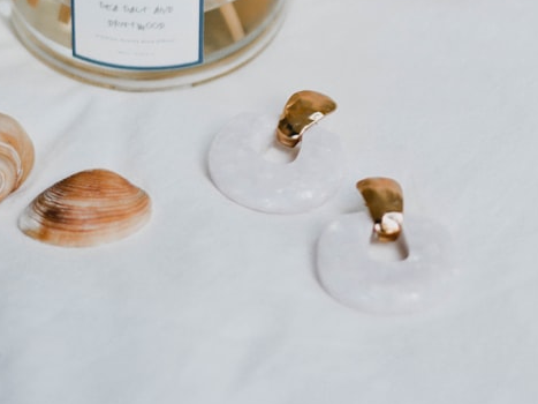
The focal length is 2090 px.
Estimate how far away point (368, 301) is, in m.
0.63
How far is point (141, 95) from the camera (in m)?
0.69
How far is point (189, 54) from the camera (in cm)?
68.1
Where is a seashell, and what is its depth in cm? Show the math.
Position in the image: (86, 210)
Endpoints: (17, 221), (149, 200)
Size in the image = sqrt((149 - 17)^2 + (221 - 200)^2) = 134 px
Actual size: about 4.1 cm
Depth = focal length * actual size / size in the image = 2090 * 4.1 / 134 = 63.9 cm
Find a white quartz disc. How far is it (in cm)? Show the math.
Position in the image: (275, 166)
Endpoints: (210, 156), (343, 177)
Size in the image = sqrt((343 - 210)^2 + (177 - 156)^2) = 135 px
Actual size: about 4.3 cm
Depth = focal length * actual size / size in the image = 2090 * 4.3 / 135 = 66.6 cm
